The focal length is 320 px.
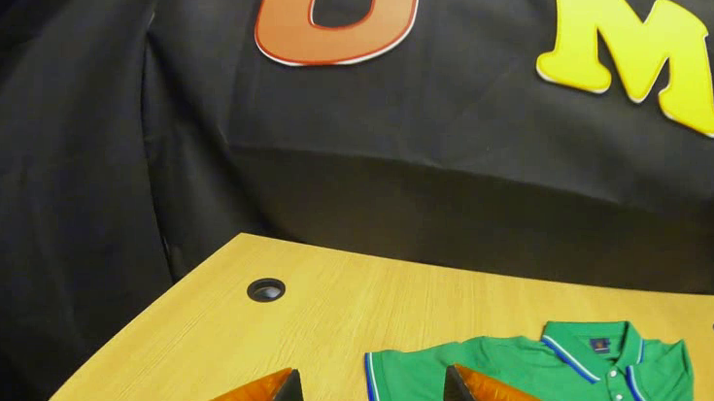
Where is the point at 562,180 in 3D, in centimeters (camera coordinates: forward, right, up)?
(35.9, 27.9, 4.2)

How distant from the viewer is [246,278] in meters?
0.41

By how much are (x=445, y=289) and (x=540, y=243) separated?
6.66 inches

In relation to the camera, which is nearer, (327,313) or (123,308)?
(327,313)

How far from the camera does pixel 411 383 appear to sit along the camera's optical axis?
23.7 centimetres

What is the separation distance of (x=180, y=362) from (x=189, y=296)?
0.421ft

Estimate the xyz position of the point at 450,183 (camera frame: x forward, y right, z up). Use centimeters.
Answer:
(41.6, 12.8, 2.8)

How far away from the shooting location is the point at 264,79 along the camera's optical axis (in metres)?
0.45

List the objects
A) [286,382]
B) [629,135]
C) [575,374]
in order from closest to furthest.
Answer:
1. [286,382]
2. [575,374]
3. [629,135]

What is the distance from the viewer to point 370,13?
0.39 m

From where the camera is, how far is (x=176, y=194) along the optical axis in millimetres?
562

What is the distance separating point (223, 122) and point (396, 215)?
1.114 ft

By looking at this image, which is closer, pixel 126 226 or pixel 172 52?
pixel 172 52

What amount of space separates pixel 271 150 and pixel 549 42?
1.488 ft

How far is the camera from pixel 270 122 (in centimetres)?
46.8

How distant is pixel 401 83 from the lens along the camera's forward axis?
0.40 metres

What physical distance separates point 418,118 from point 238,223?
0.40 m

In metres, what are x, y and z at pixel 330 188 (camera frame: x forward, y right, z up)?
(0.477, -0.040, 0.021)

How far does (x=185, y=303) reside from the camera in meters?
0.34

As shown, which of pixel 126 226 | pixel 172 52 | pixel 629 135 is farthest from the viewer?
pixel 126 226

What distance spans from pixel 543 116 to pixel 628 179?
16.8cm

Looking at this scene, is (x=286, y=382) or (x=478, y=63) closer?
(x=286, y=382)

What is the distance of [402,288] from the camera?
1.337ft
